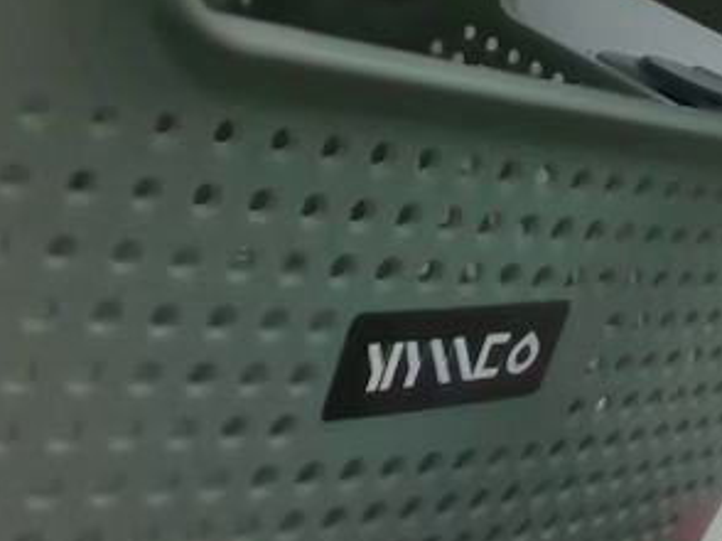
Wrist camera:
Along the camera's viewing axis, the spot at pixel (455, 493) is 29.9 cm out.
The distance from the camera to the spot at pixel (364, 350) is 25.9 cm.
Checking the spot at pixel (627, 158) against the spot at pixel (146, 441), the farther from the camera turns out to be the spot at pixel (627, 158).
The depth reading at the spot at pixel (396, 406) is 27.2 cm.
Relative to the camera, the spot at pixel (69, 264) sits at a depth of 21.4 cm.
